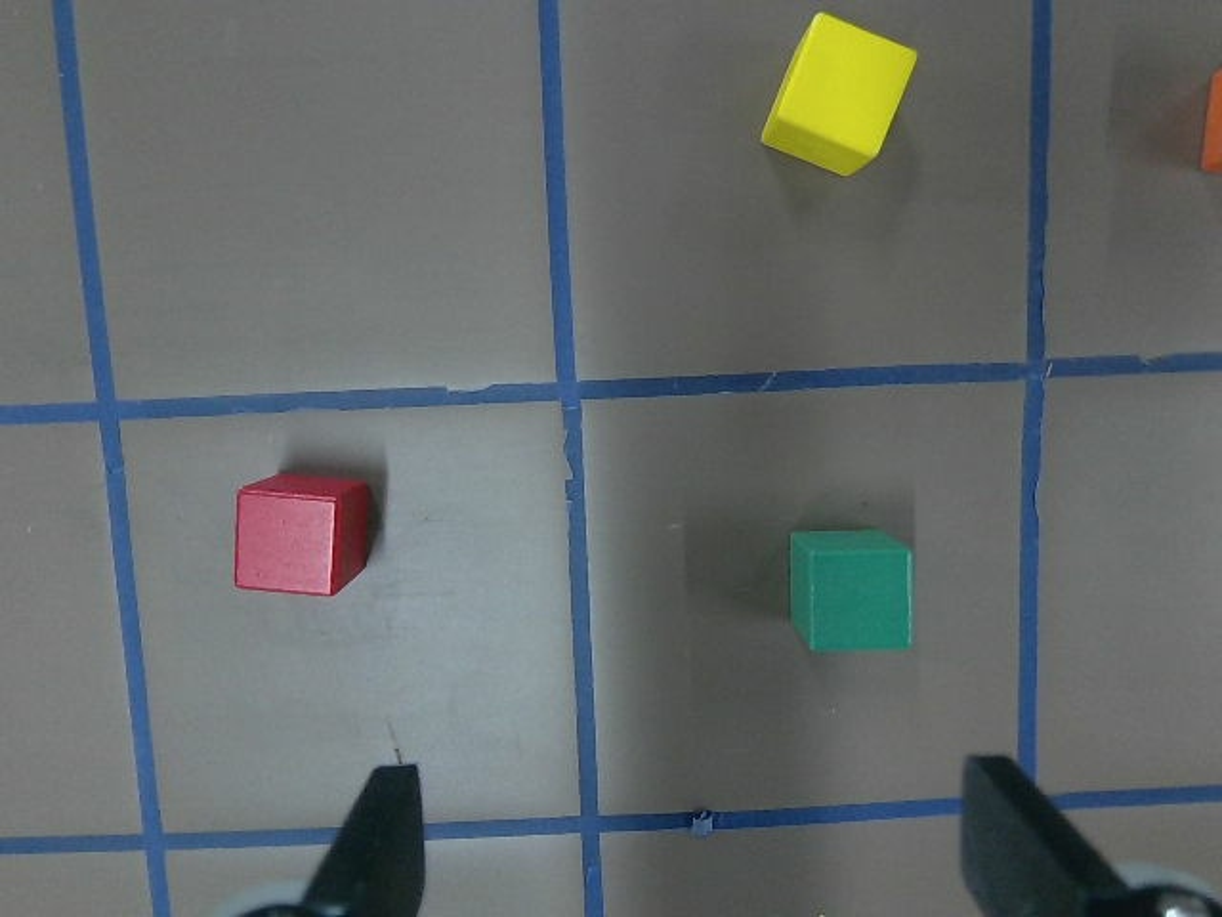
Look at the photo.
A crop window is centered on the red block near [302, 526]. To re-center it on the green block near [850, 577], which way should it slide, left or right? right
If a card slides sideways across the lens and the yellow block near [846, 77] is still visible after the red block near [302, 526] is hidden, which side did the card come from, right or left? left
